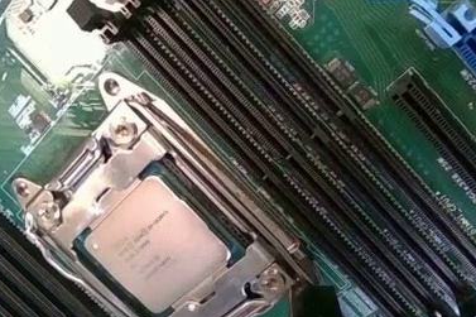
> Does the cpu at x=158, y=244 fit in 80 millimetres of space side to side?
Yep.
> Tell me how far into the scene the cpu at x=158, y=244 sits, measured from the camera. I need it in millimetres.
169 millimetres.
